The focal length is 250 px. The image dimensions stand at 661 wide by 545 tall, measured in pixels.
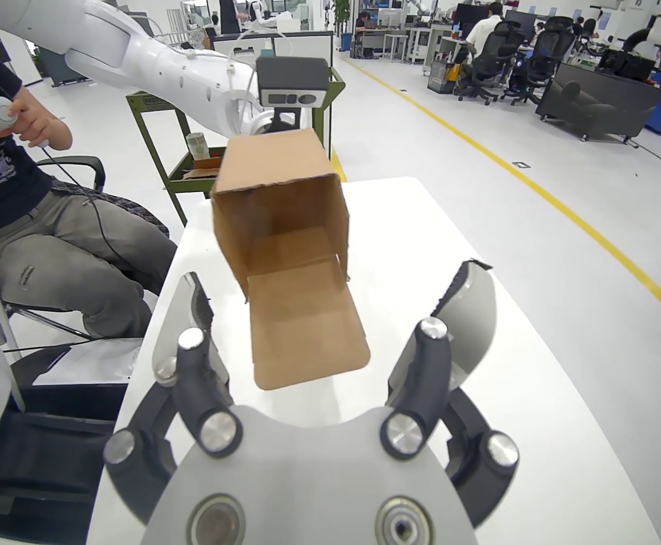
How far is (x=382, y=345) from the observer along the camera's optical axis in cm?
35.6

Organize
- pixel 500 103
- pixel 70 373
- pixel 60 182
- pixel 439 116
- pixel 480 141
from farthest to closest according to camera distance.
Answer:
pixel 500 103 → pixel 439 116 → pixel 480 141 → pixel 60 182 → pixel 70 373

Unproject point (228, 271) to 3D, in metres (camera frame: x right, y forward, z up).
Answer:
(-0.171, 0.476, -0.019)

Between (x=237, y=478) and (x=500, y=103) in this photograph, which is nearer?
(x=237, y=478)

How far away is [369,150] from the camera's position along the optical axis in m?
2.101

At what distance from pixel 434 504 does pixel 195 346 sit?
0.247 feet

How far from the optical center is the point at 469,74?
9.735ft

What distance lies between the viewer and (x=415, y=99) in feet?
9.980

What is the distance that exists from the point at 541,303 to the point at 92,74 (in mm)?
1627

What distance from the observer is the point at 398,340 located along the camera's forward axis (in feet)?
1.173

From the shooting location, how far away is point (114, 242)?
66.9cm

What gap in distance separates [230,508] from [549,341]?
1351mm

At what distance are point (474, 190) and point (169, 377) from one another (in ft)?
6.657

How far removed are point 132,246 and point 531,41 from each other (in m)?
4.558

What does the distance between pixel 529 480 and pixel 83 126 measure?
4303mm

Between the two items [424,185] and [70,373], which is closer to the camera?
[70,373]

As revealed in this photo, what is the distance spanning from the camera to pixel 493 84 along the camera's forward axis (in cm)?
293.0

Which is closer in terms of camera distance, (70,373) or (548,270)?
(70,373)

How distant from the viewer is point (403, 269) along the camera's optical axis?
0.448m

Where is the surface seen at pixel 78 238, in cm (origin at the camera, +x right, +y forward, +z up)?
(-64.0, 64.4, 6.1)

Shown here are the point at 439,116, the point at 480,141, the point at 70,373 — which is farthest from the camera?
the point at 439,116

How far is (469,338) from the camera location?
76 mm

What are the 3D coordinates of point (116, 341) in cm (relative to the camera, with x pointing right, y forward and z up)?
(-54.7, 66.2, -22.0)
